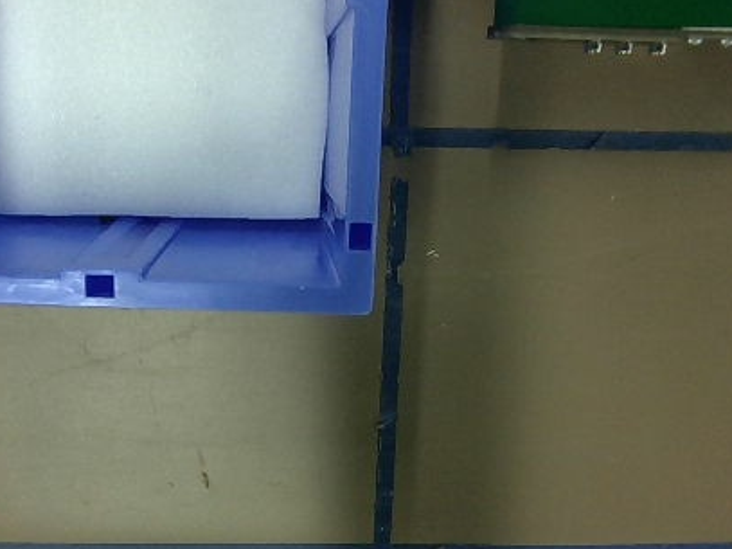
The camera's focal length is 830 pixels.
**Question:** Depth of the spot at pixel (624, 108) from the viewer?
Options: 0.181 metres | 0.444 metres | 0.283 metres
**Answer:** 0.444 metres

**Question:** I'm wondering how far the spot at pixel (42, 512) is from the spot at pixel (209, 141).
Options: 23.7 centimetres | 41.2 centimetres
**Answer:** 23.7 centimetres

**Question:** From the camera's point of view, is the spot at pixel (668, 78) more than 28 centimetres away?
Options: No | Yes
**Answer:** Yes

